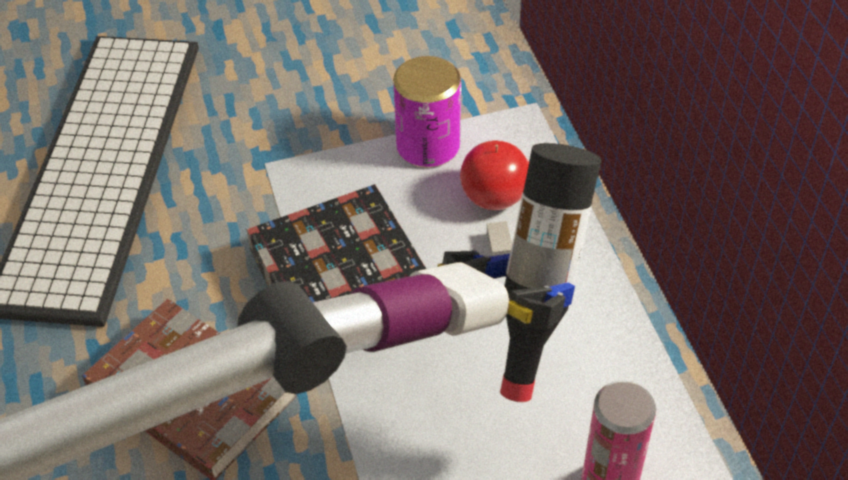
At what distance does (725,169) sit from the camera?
64.45 inches

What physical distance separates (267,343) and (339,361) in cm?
6.0

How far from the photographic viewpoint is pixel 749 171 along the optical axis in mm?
1569

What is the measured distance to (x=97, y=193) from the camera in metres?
1.369

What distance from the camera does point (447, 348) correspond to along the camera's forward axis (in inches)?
49.05

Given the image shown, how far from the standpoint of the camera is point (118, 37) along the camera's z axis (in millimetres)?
1543

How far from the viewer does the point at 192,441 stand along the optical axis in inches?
45.41

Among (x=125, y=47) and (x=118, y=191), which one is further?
(x=125, y=47)

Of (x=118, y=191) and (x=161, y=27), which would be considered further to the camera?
(x=161, y=27)

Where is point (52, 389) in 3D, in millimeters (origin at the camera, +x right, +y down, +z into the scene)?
(-368, 148, 1223)

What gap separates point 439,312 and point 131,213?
52.1 centimetres

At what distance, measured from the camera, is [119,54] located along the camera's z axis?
151.8 cm

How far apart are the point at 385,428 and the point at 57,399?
0.439 meters

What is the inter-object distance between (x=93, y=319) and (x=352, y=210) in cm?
29.1

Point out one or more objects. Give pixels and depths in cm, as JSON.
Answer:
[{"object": "bottle", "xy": [546, 247], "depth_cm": 104.2}]

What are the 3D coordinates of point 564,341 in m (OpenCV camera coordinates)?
(0.142, 0.103, 1.249)

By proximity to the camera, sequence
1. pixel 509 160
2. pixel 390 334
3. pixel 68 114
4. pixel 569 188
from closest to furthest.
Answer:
pixel 390 334 → pixel 569 188 → pixel 509 160 → pixel 68 114

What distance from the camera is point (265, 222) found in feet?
4.294
